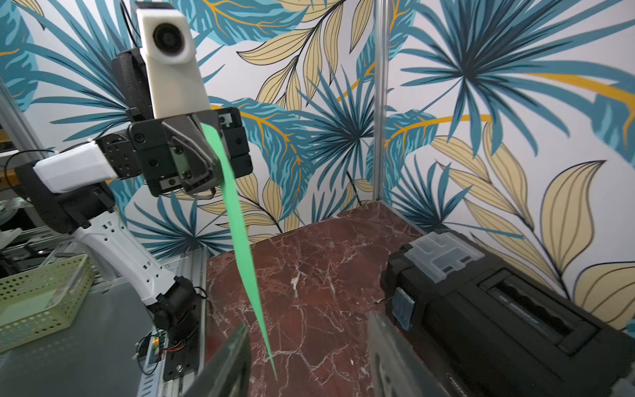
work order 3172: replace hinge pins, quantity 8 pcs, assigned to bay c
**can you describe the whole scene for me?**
a white and black robot arm stands on the left, with a camera on it and a long green strip pointing down over a reddish-brown marble-look surface. a big black case sits on the right, and a basket is off at the left edge. behind it all are panels with a bold leaf pattern in teal, gold and white.

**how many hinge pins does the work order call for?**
8 pcs

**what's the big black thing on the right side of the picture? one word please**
case

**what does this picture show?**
a robot arm with a green strip hanging over a marble-look surface, next to a black case and in front of leafy patterned panels.

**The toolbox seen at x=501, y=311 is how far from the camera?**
About 37.3 cm

